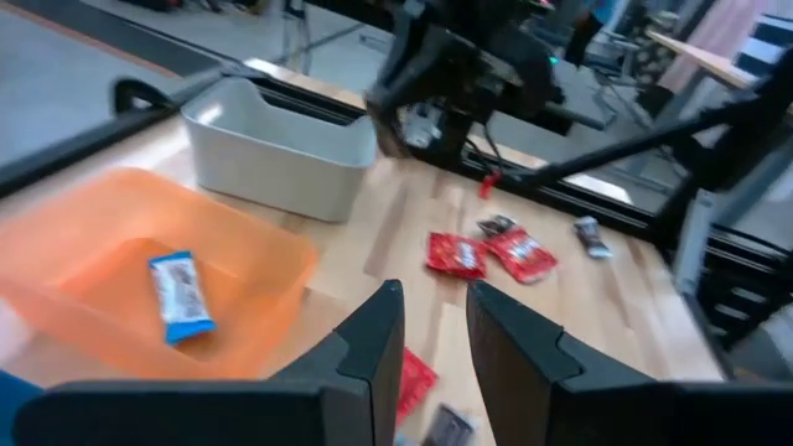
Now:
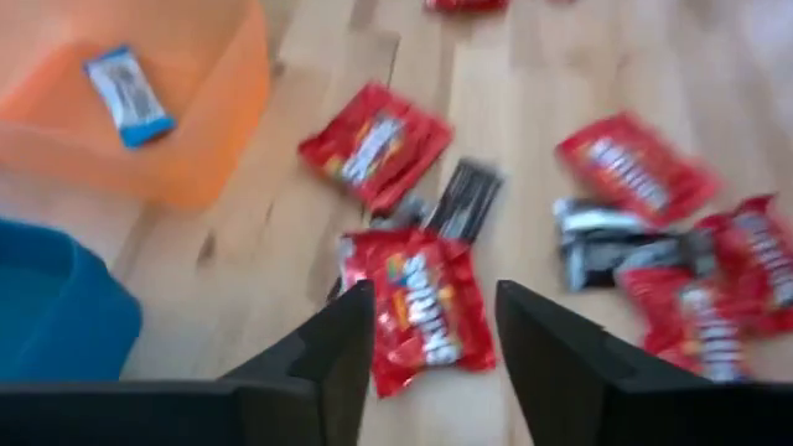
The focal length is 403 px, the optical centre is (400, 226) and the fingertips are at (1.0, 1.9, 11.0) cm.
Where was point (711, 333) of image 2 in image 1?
out of view
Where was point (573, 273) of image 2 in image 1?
out of view
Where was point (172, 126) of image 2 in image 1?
[214, 331]
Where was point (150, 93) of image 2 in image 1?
[200, 295]
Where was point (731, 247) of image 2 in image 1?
out of view
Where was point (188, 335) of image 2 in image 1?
out of view
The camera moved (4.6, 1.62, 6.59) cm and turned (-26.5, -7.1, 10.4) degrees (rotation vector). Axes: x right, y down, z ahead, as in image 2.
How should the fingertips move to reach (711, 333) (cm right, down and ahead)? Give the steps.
Same point in image 1: out of view, so can't triangulate
Estimated depth: about 19.9 cm
Right of the camera: about 15.6 cm
Down from the camera: about 5.4 cm
Offset = (right, down, depth) - fingertips = (15.6, 5.4, 19.9) - (1.0, 1.9, 11.0) = (14.6, 3.5, 8.9) cm
If I closed now, would that point be between the fingertips? no
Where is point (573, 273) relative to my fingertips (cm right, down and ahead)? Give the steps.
Same point in image 1: out of view, so can't triangulate
Estimated depth: about 22.4 cm
Right of the camera = (x - centre x) * depth / focal length = (573 - 400) * 22.4 / 403 = 9.6 cm
Down from the camera = (y - centre y) * depth / focal length = (273 - 226) * 22.4 / 403 = 2.6 cm
Offset = (right, down, depth) - fingertips = (9.6, 2.6, 22.4) - (1.0, 1.9, 11.0) = (8.6, 0.7, 11.4) cm
If I closed now, would that point be between the fingertips? no
